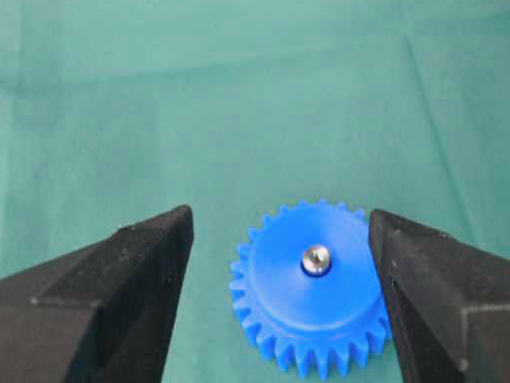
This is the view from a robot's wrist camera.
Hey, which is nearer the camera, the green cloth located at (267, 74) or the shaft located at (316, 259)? shaft
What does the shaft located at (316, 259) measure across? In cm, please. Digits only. 1.2
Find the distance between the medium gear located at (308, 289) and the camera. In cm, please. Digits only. 27.0
